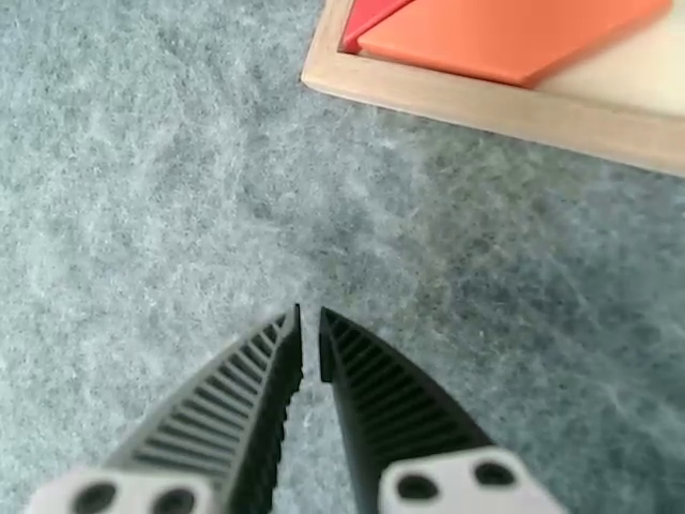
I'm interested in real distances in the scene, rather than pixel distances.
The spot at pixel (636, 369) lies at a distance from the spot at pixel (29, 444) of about 8.8 in.
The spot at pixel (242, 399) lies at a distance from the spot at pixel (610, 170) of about 4.0 in.
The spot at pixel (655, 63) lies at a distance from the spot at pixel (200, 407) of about 5.0 in.
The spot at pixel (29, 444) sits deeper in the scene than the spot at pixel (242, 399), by 4.2 in.
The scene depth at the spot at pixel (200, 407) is 3.7 in.
